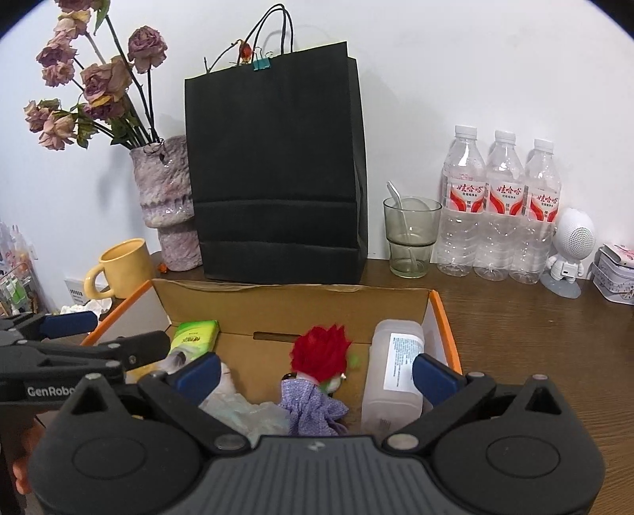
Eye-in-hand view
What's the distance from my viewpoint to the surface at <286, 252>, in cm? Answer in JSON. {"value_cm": 40.9}
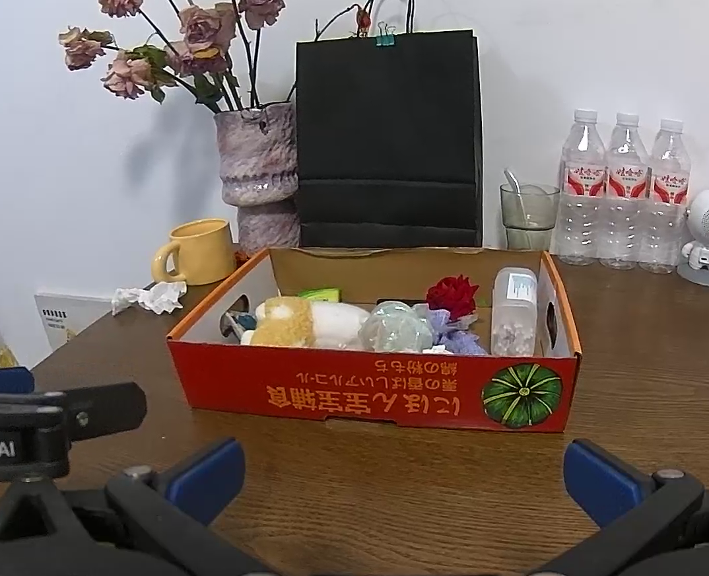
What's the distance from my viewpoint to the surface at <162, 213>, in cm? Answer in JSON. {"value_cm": 95.0}
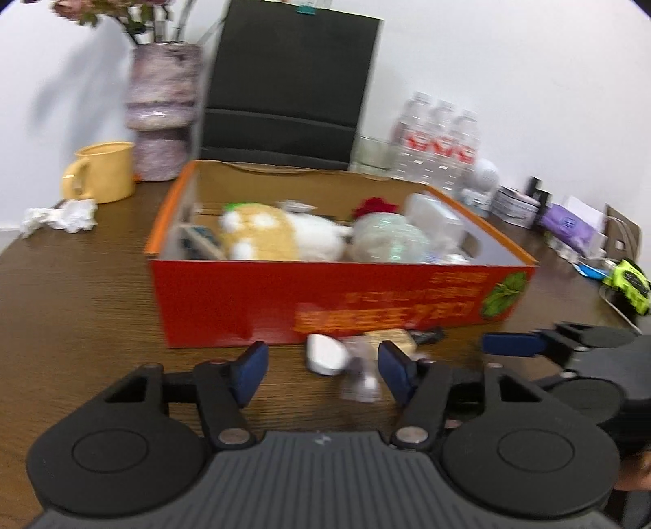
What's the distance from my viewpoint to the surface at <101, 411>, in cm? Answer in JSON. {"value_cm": 5.6}
